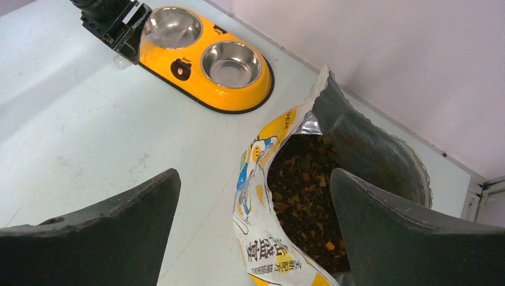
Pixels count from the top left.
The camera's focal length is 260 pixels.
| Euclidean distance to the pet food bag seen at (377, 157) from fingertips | 18.8 centimetres |
